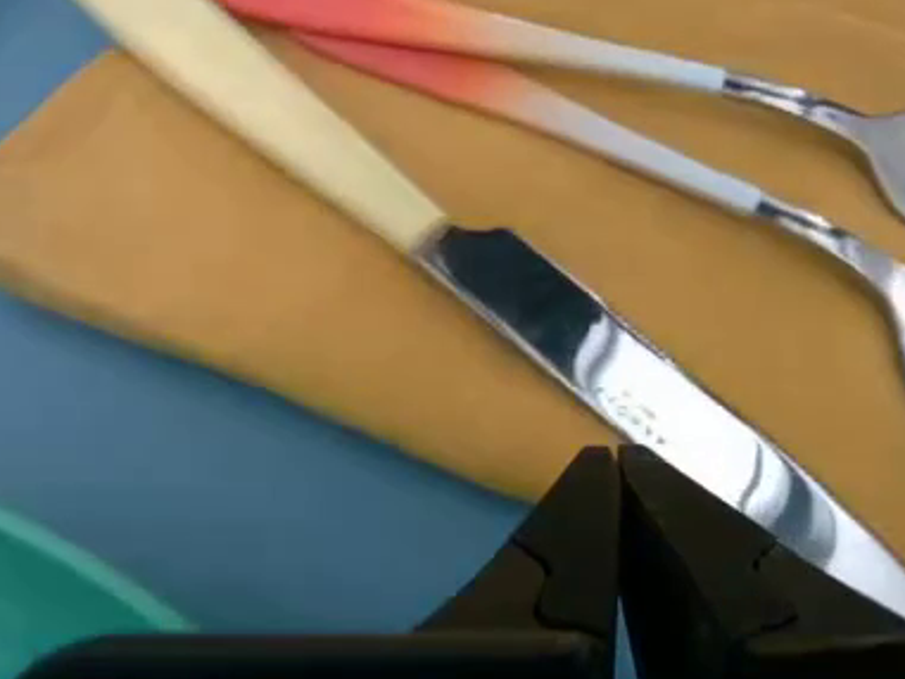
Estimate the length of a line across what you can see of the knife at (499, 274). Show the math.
True span ≈ 1.5 cm
Edges: (472, 310), (525, 243)
Span in the image = sqrt((525 - 472)^2 + (310 - 243)^2) = 85 px
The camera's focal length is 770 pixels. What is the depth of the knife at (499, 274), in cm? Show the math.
Distance = focal length * true span / span in the image = 770 * 1.5 / 85 = 13.6 cm
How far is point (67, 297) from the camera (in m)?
0.128
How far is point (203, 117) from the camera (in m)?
0.143
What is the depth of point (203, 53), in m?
0.143
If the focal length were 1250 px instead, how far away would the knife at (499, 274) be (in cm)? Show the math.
Distance = focal length * true span / span in the image = 1250 * 1.5 / 85 = 22.1 cm
